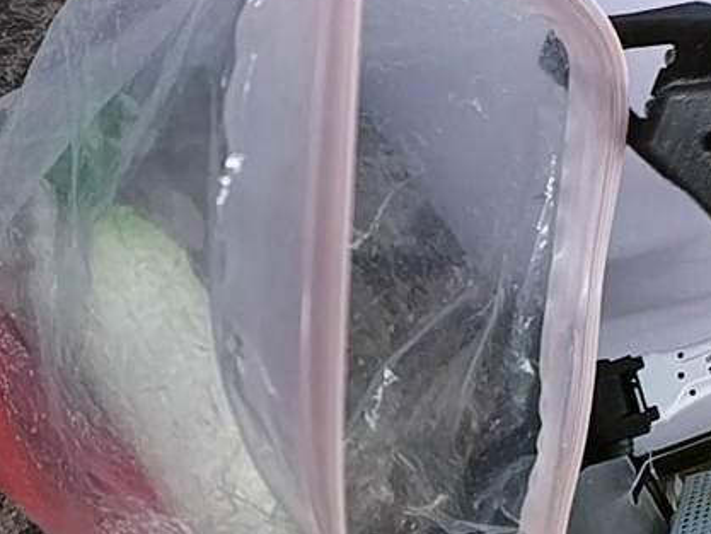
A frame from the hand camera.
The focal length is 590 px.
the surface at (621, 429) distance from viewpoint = 450 mm
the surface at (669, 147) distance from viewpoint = 125 mm
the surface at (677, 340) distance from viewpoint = 667 mm
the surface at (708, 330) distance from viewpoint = 639 mm
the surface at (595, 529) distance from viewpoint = 597 mm
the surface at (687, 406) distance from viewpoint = 431 mm
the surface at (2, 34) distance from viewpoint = 356 mm
